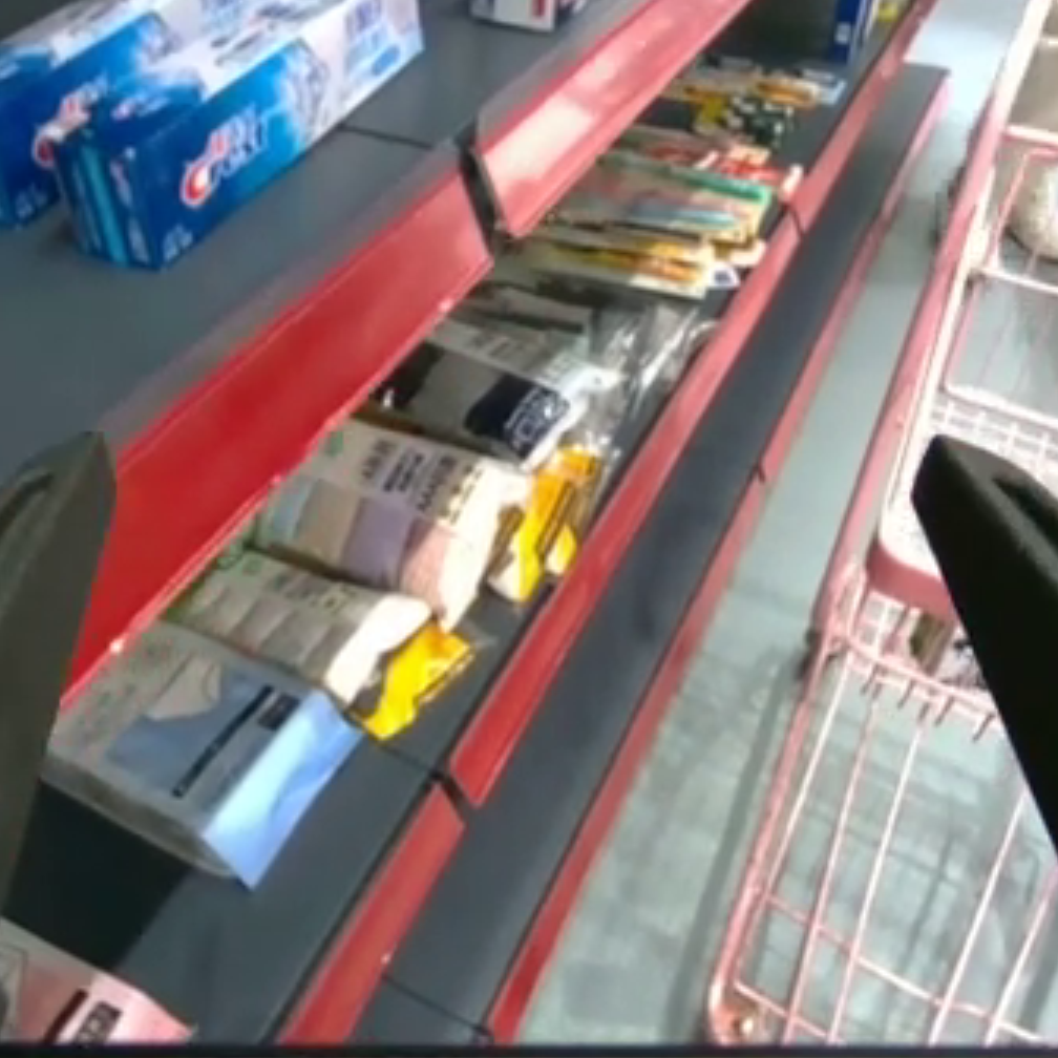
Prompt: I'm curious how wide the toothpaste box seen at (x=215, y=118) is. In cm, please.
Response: 4.7 centimetres.

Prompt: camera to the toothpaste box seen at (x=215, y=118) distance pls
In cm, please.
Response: 32.8 centimetres.

